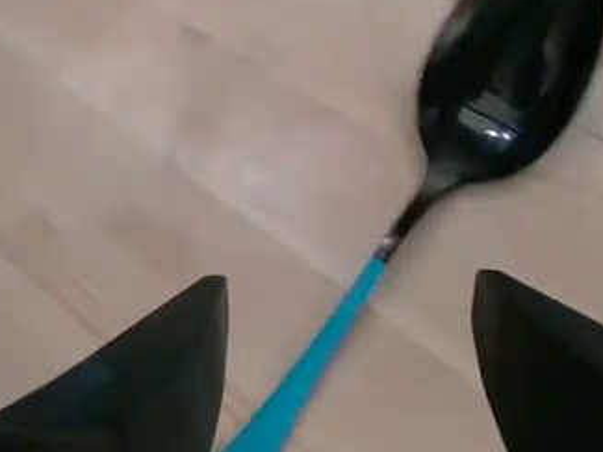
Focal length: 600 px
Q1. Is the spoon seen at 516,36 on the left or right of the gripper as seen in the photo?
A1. right

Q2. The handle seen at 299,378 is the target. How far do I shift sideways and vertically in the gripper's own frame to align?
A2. left by 0.8 cm and down by 5.7 cm

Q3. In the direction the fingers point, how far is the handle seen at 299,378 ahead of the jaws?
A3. 5.0 cm

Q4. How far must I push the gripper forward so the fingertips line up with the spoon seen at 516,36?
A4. 4.6 cm

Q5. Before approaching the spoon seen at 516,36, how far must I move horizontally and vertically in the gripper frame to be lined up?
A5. right by 4.2 cm and up by 4.1 cm

